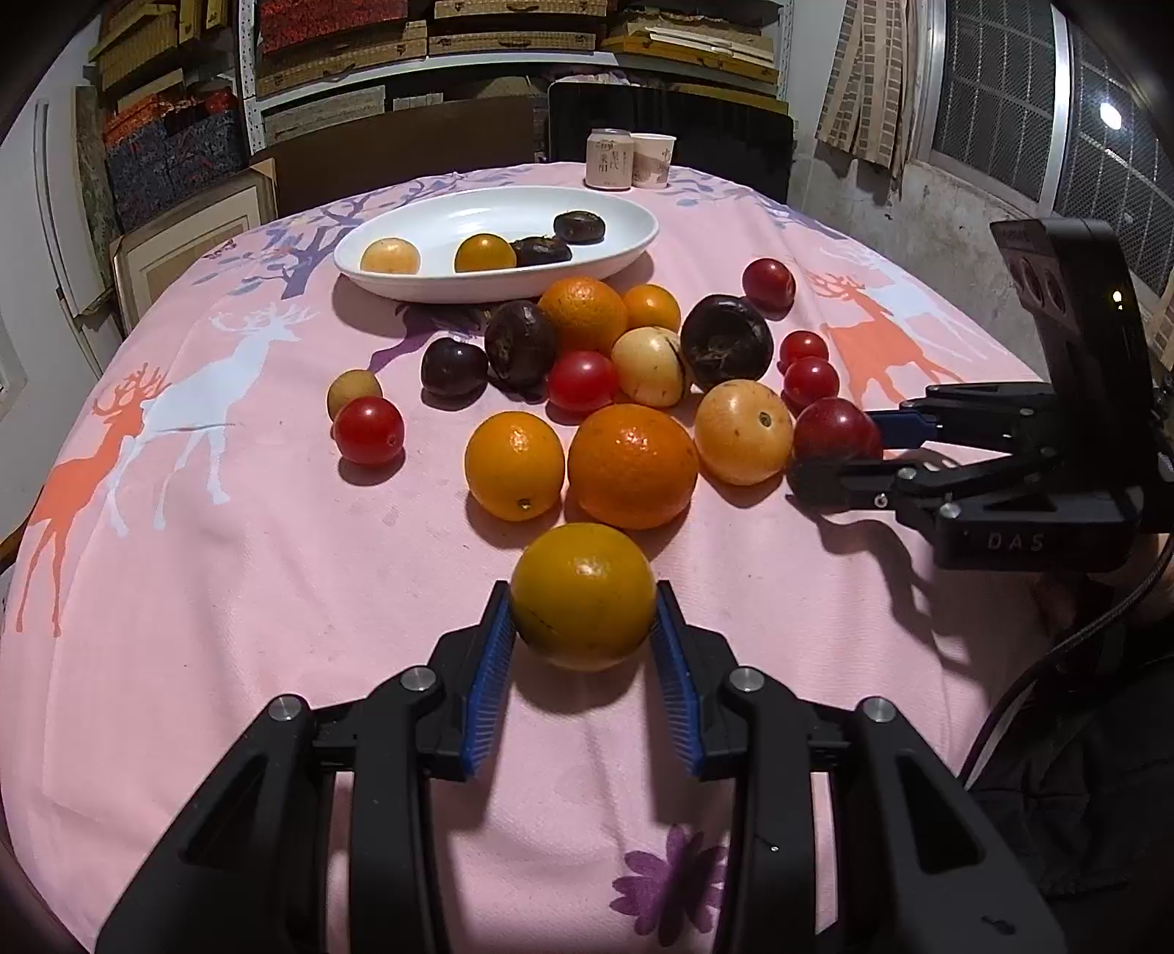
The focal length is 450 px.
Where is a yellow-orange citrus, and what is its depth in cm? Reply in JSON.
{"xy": [582, 596], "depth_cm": 9.9}
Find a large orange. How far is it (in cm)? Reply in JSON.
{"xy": [633, 467], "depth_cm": 14.0}
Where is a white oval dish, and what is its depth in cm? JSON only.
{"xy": [624, 254], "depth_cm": 25.6}
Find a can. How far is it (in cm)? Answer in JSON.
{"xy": [611, 158], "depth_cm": 49.3}
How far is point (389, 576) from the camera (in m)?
0.144
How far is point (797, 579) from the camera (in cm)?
14.4
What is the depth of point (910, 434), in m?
0.166
